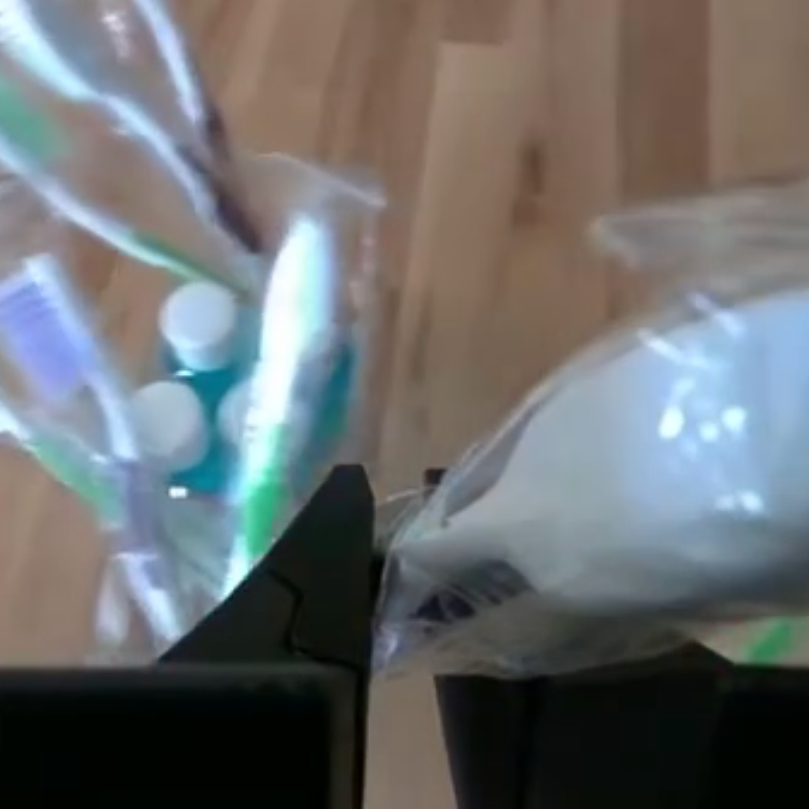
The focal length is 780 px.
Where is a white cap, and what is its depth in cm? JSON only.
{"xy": [201, 304], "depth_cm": 23.8}
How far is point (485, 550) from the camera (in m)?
0.08
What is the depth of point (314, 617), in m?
0.07
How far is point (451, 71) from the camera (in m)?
0.39
